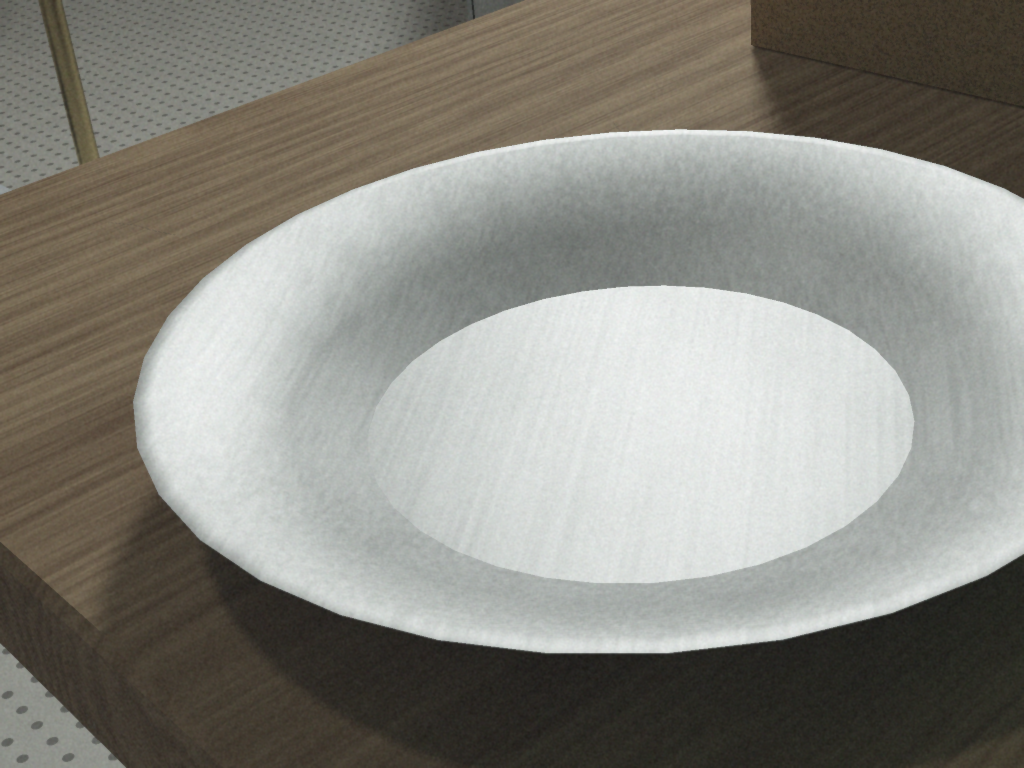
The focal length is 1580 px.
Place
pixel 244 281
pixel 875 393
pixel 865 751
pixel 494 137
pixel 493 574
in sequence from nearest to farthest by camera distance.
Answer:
pixel 865 751
pixel 493 574
pixel 875 393
pixel 244 281
pixel 494 137

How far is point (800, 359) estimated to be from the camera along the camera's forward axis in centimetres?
28.7

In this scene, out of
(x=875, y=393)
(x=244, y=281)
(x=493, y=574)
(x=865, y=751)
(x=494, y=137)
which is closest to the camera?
(x=865, y=751)

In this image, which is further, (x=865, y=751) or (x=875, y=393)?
(x=875, y=393)

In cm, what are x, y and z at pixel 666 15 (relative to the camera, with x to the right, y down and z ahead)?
(4.6, -10.9, 46.8)

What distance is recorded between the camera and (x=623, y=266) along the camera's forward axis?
319mm

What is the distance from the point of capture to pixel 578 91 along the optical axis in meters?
0.421

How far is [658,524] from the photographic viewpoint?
0.815 feet

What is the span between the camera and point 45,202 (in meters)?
0.389

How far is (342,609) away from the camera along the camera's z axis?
20.8cm

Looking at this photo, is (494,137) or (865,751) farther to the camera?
(494,137)

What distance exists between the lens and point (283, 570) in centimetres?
21.7

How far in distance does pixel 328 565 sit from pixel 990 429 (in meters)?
0.108

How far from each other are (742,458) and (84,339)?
0.144 meters

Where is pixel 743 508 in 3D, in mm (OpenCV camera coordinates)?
(37, 20, 250)

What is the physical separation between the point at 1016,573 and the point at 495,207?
0.447 feet

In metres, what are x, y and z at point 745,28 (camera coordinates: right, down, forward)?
(0.067, -0.102, 0.452)

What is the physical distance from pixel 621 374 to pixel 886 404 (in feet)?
0.156

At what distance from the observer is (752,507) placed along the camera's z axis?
9.84 inches

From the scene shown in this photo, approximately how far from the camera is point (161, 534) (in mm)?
265

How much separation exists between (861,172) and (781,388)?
6.1 centimetres

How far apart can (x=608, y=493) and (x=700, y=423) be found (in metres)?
0.025
